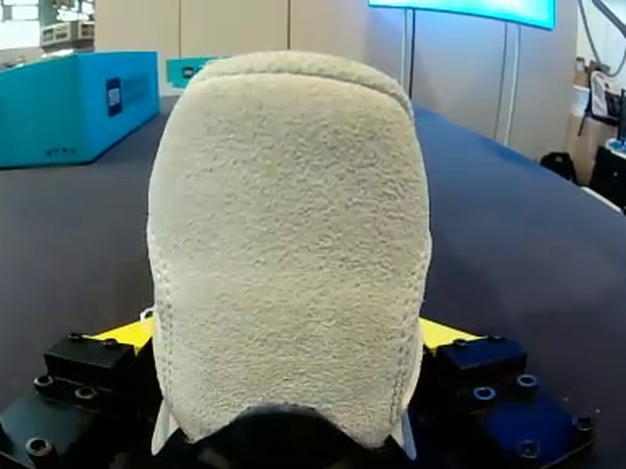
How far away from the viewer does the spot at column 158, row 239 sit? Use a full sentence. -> Relative to the camera, the spot at column 158, row 239 sits at a depth of 6.0 centimetres.
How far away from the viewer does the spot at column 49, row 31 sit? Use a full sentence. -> Relative to the camera, the spot at column 49, row 31 sits at a depth of 262.5 centimetres.
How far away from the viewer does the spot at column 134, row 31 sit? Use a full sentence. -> Relative to the camera, the spot at column 134, row 31 sits at a depth of 191.0 centimetres.
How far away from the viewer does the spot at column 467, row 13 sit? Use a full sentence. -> Relative to the camera, the spot at column 467, row 13 sits at a depth of 136.7 centimetres.
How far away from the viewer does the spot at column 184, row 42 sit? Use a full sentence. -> Relative to the camera, the spot at column 184, row 42 sits at a depth of 195.3 centimetres.
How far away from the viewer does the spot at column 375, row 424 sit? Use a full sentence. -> Relative to the camera, the spot at column 375, row 424 sits at a depth of 6.0 centimetres.
